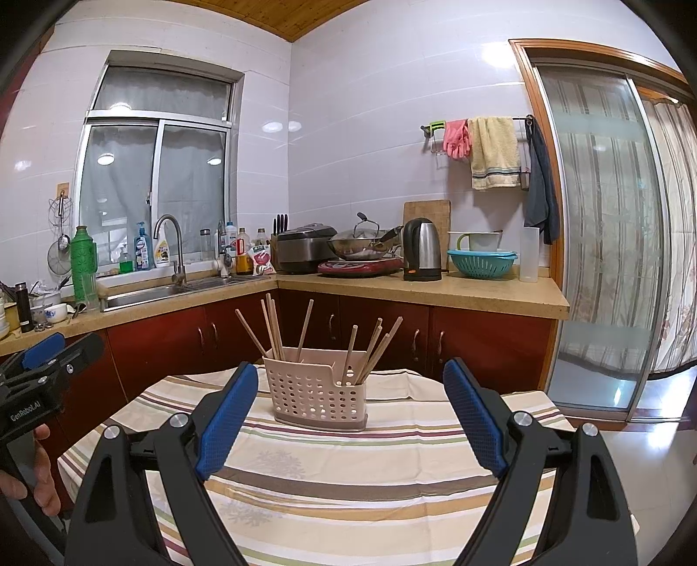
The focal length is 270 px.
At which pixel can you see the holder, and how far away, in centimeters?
[316,392], 44.0 centimeters

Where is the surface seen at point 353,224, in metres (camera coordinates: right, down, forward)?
(0.020, -0.415, 1.568)

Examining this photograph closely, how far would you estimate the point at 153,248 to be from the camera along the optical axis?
117.1cm

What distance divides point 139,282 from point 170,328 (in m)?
0.590

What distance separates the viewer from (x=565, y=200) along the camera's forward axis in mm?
882

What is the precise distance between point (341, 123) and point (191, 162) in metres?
1.036

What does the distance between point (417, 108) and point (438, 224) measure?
681 mm

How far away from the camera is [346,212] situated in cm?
158.4

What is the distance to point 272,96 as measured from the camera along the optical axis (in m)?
1.595

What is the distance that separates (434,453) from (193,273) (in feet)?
4.820

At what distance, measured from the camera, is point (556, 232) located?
827 millimetres

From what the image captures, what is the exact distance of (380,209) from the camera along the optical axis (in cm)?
144.5

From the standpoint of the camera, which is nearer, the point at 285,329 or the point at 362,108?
the point at 285,329

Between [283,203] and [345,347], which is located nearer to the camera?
[345,347]

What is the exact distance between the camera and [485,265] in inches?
35.45

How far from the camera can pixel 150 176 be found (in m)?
1.163

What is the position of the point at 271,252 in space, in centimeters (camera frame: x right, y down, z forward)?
(-45.1, -23.3, 146.9)

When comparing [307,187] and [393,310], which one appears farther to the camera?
[307,187]

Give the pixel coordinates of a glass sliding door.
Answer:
[609, 240]
